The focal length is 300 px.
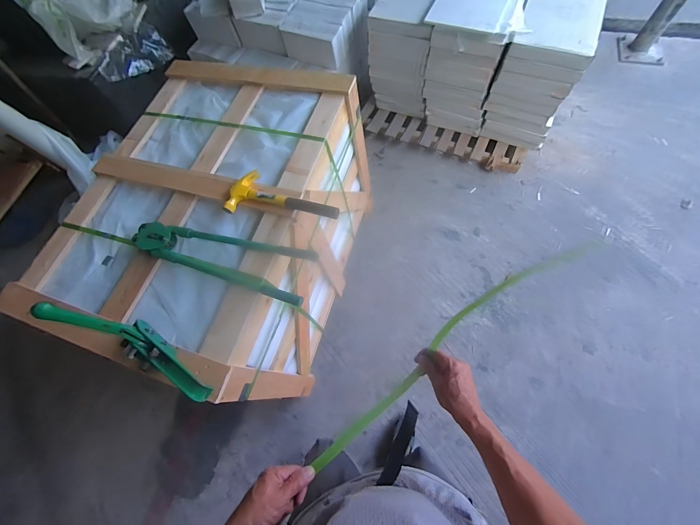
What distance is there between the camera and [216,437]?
1421mm

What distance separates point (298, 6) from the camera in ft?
5.425

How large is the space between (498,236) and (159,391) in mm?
1899

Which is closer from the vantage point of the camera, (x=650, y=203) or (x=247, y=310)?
(x=247, y=310)

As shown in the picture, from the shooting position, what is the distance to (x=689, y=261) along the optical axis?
60.12 inches

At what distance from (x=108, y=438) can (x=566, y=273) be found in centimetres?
253.4

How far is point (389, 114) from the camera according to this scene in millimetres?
1940

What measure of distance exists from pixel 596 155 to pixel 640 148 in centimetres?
28.3

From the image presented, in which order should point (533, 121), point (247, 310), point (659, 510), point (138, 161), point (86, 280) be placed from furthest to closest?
point (533, 121), point (659, 510), point (138, 161), point (86, 280), point (247, 310)

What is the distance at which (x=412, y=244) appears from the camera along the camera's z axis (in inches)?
63.66

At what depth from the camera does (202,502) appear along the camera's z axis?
133.4 centimetres

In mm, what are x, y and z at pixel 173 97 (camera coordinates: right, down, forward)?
(-663, -618, 1125)

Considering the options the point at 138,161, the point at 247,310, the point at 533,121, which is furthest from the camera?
the point at 533,121

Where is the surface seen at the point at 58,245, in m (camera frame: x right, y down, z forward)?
(-0.897, -0.051, 0.922)

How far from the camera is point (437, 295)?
147.3 centimetres

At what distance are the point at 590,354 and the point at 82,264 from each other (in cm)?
202.0

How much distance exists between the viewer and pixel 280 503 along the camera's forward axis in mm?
428

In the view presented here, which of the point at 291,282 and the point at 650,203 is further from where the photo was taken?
the point at 650,203

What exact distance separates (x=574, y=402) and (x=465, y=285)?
2.208 ft

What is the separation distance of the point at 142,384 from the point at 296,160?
4.760ft

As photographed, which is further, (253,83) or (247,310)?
(253,83)

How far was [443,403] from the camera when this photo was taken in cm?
48.8

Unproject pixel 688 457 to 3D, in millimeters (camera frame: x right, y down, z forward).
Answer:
(1405, 808, 1238)
